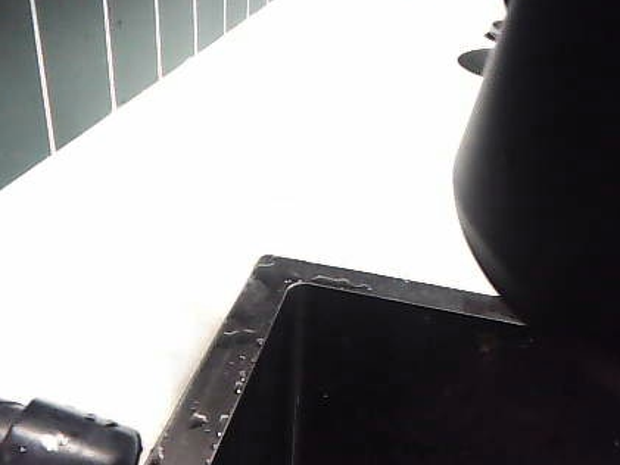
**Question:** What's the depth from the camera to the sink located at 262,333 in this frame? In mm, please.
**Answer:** The sink located at 262,333 is at a depth of 336 mm.

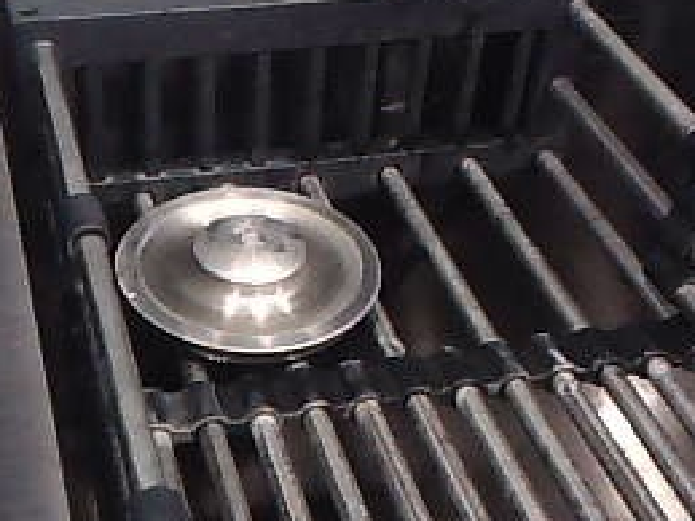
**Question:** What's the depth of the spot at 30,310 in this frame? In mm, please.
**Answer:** The spot at 30,310 is at a depth of 281 mm.

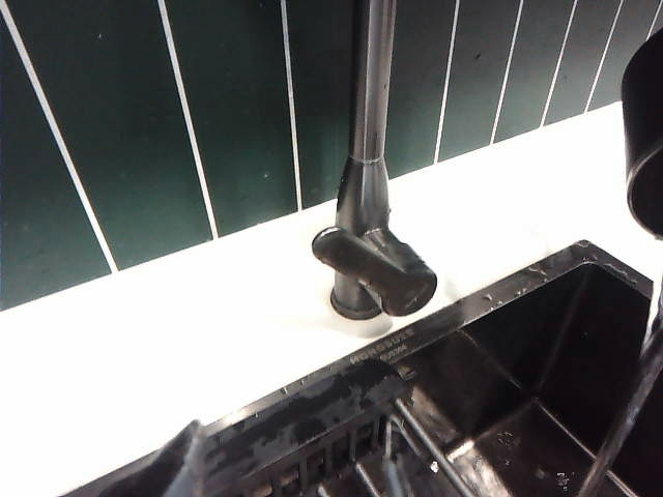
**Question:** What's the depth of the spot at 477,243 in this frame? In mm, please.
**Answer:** The spot at 477,243 is at a depth of 470 mm.

